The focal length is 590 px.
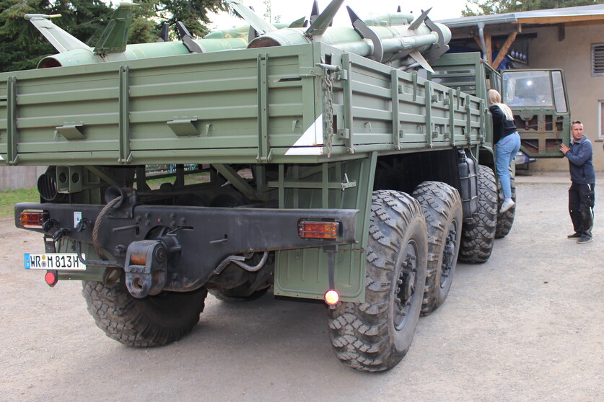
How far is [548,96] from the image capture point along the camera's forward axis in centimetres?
1129

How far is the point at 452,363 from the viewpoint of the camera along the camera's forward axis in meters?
3.74

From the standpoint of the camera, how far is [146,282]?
10.4ft

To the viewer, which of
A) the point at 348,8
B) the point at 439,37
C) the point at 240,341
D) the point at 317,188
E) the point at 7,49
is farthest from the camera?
the point at 7,49

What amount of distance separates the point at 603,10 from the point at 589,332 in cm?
1386

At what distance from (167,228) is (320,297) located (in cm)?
97

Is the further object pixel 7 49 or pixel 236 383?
pixel 7 49

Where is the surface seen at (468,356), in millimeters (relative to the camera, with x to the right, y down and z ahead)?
(1084, 1016, 3838)

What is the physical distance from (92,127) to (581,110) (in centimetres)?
1655

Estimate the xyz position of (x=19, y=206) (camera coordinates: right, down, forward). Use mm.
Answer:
(-1797, 34, 3750)

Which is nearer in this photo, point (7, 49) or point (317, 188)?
point (317, 188)

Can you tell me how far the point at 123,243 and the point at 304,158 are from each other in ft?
4.52

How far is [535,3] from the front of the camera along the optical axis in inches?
1300

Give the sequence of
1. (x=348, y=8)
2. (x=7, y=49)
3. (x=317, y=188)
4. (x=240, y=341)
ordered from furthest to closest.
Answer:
(x=7, y=49) > (x=348, y=8) > (x=240, y=341) > (x=317, y=188)

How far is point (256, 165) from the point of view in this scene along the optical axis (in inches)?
149

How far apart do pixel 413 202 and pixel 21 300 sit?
388cm

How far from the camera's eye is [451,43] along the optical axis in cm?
1672

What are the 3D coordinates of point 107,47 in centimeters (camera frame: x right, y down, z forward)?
(-133, -106, 405)

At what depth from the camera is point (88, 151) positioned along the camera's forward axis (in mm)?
3318

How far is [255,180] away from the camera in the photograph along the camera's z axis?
421 cm

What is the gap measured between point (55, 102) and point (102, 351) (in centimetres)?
180

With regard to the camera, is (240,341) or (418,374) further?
(240,341)

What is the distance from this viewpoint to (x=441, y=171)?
555 cm
